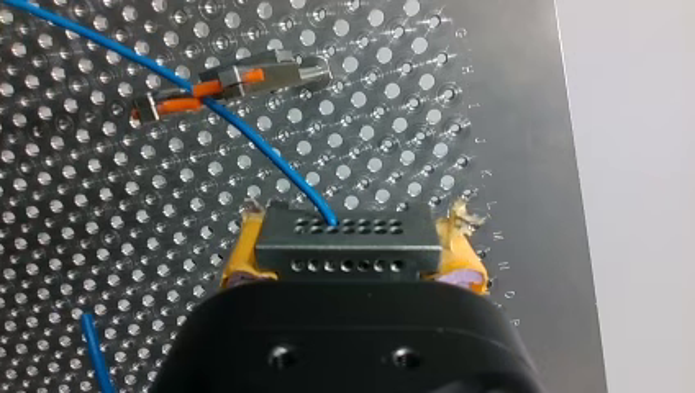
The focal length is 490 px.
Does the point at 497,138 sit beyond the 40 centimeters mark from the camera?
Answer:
no
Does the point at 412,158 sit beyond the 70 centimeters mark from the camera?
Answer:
no
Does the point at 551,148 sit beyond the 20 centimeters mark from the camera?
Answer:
yes
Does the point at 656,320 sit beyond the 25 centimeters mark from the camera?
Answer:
yes
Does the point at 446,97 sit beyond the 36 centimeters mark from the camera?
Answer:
no
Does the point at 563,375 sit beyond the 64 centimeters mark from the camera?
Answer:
no
